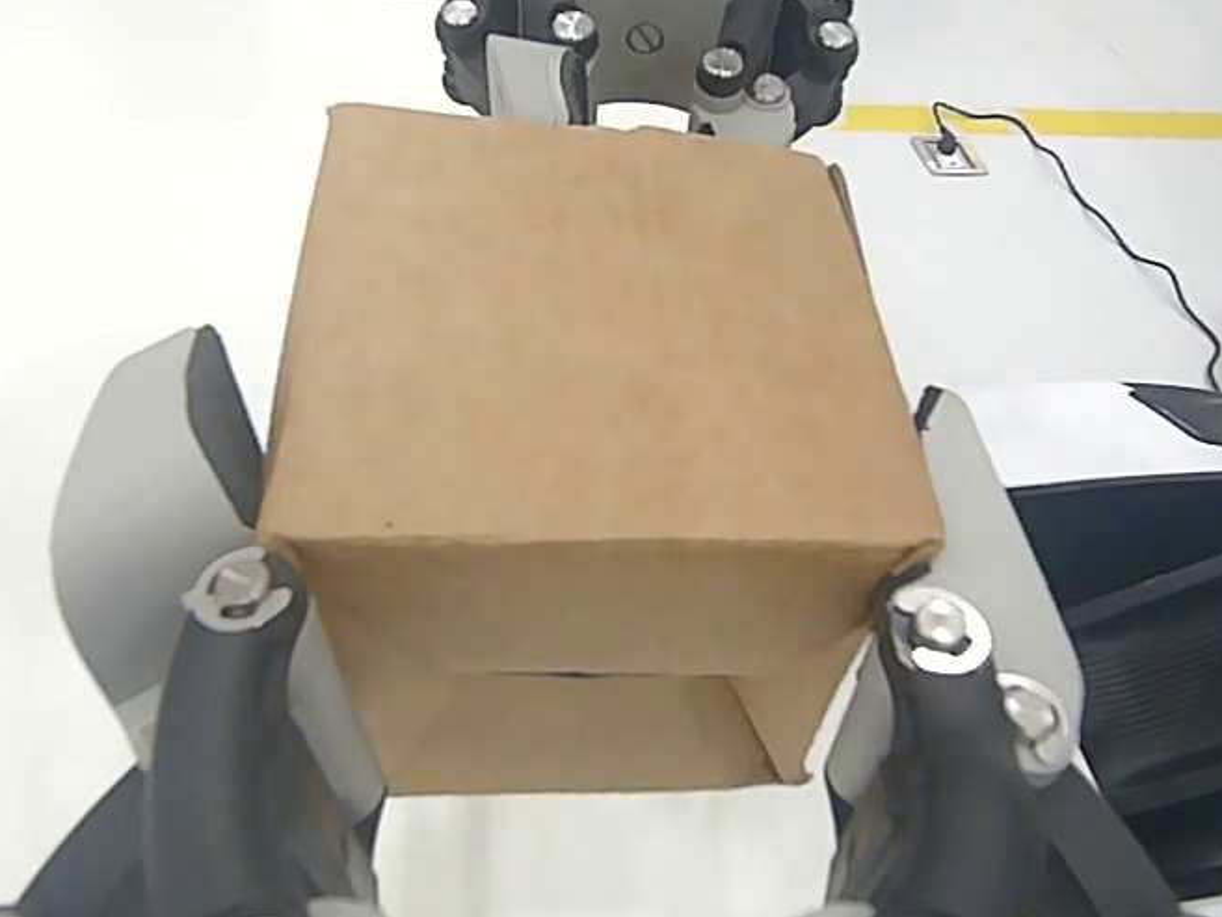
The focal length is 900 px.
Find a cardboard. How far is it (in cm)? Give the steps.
Pixel: (596, 495)
Opposite edges: (273, 439), (934, 496)
Size in the image = sqrt((934 - 273)**2 + (496 - 439)**2) = 663 px
Actual size ~ 7.1 cm
Distance from the camera = focal length * actual size / size in the image = 900 * 7.1 / 663 = 9.6 cm
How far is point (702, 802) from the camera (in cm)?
29.8
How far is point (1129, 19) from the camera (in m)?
2.249
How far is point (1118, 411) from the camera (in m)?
0.806
